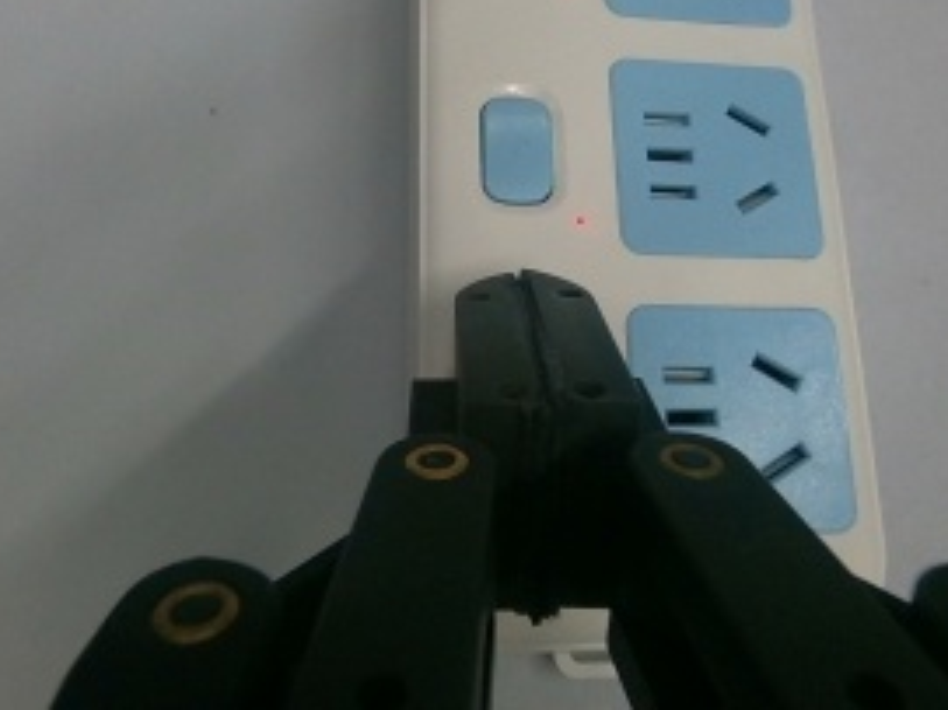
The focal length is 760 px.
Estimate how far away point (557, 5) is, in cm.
13.1
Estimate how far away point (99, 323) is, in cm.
13.7
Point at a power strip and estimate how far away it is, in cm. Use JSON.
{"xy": [624, 145], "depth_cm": 12.5}
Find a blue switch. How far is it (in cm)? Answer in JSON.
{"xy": [512, 117], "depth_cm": 12.5}
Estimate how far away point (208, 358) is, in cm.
13.7
